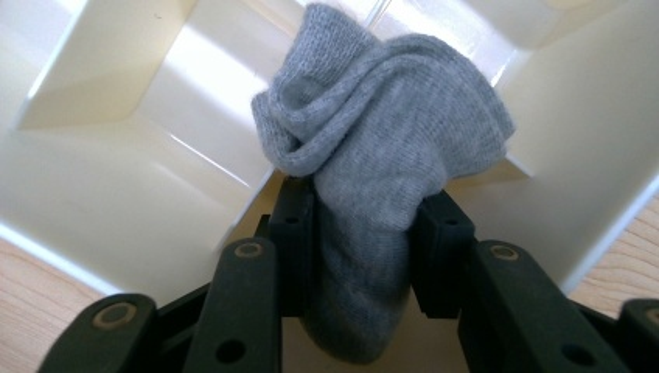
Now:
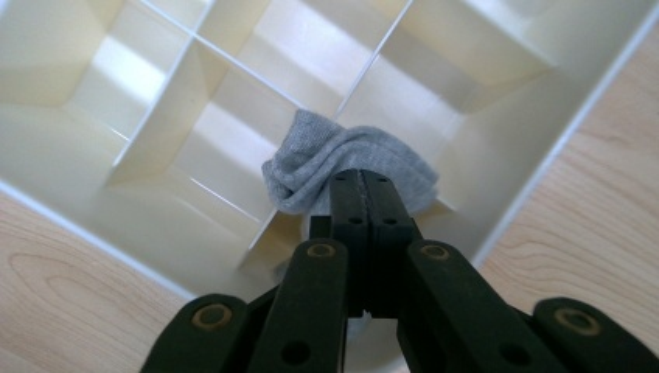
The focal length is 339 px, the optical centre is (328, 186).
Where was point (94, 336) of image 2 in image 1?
[50, 324]
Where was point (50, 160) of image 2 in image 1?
out of view
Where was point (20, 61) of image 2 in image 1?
out of view
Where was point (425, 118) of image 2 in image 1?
[474, 56]
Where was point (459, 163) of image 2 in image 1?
[526, 113]
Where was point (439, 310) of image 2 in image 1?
on the gripper
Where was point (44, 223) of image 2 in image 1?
out of view
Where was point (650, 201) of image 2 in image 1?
out of view
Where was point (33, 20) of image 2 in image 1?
out of view
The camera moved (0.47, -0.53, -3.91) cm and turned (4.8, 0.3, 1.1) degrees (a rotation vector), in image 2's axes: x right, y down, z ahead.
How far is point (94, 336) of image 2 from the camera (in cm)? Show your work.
Match in image 1: (50, 324)
Lens distortion: small
Corrected for the turn = (50, 324) rotated by (-4.8, -0.3, -1.1) degrees = (39, 365)
Disparity in x = 39 - 94 = -55 px
Pixels from centre = 39 - 328 = -289 px
Depth = (focal length * move right - pixels from centre * move ahead) / disparity = (339 * 0.47 - (-289) * (-3.91)) / (-55) = (159.33 - 1129.99) / (-55) = -970.66 / (-55) = 17.6 cm
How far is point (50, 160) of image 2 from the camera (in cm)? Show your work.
Match in image 1: out of view, so can't triangulate
Estimated depth: about 11.6 cm
